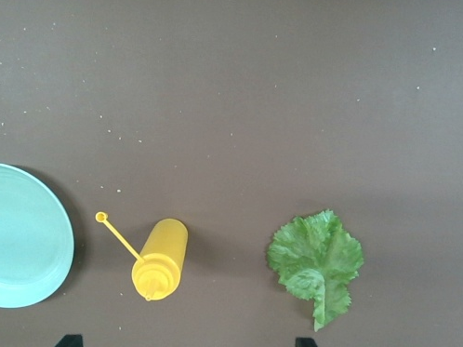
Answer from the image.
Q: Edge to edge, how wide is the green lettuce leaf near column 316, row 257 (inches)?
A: The green lettuce leaf near column 316, row 257: about 4.4 inches.
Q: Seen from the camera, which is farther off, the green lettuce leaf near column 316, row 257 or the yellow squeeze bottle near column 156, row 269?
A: It would be the green lettuce leaf.
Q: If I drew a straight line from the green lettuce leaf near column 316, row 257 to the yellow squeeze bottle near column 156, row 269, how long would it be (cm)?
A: 23.7 centimetres or so.
